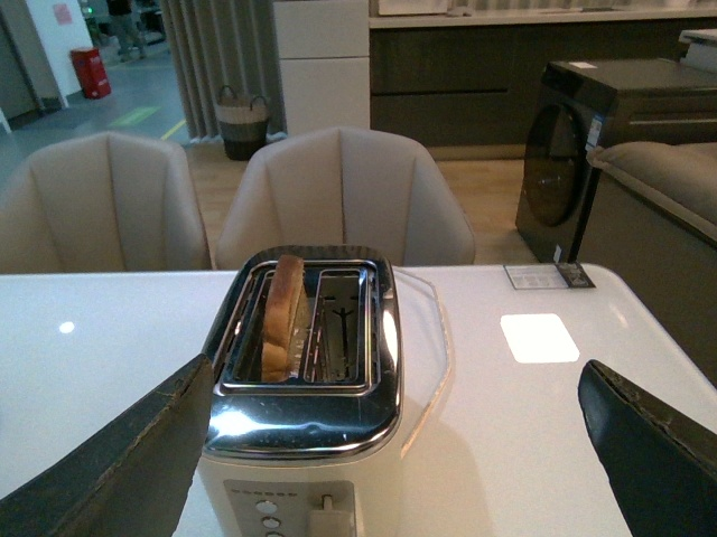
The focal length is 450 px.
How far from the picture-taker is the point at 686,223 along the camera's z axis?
1203 millimetres

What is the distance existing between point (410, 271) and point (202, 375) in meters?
0.702

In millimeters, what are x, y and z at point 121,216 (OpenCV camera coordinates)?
(-517, -125, 966)

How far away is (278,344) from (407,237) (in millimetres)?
631

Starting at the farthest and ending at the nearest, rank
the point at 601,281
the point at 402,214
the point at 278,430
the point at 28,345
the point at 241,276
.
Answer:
the point at 402,214, the point at 601,281, the point at 28,345, the point at 241,276, the point at 278,430

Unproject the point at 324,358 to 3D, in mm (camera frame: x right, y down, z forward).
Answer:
(-30, 74, 388)

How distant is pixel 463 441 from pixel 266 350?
27.7 cm

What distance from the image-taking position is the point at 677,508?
7.4 cm

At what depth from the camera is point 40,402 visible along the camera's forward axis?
0.546 meters

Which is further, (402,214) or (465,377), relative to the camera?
(402,214)

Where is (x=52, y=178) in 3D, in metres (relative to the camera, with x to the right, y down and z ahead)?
(-0.643, -0.200, 0.925)

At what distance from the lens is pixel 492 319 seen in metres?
0.665

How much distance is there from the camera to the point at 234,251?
0.831 metres

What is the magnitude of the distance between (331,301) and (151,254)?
68.5 centimetres

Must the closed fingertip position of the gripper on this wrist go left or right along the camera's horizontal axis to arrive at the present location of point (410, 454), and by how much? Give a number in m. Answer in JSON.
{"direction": "right", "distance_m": 0.048}

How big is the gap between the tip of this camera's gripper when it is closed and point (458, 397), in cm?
47.1

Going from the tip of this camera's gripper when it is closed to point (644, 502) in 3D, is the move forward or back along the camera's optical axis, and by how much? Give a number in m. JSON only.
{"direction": "back", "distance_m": 0.020}

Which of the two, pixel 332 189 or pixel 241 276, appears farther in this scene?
pixel 332 189

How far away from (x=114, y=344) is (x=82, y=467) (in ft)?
2.143

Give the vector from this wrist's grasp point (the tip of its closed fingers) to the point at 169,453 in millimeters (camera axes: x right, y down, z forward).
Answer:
(-42, 10, -20)

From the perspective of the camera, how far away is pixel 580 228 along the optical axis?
5.788 ft

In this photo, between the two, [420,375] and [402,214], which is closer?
[420,375]

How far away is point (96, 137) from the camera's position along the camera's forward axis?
0.933 meters

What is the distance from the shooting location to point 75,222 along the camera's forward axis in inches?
37.55

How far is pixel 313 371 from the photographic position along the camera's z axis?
33.1 centimetres

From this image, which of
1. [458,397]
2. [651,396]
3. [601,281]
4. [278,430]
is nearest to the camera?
[651,396]

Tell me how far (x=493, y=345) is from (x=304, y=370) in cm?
37.3
